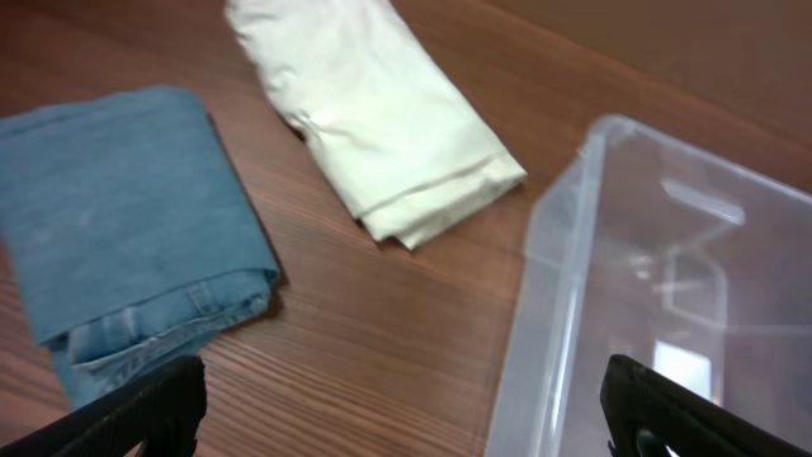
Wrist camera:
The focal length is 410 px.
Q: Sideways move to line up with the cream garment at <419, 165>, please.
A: It comes to 1.2 centimetres to the right.
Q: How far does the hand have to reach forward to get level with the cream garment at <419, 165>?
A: I'd say 31.2 centimetres.
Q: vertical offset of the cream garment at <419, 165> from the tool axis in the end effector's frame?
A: You'd move 4.7 centimetres down.
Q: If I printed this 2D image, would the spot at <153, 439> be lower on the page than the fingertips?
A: Yes.
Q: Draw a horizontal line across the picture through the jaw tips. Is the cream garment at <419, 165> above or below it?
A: The cream garment at <419, 165> appears above the jaw tips in the picture.
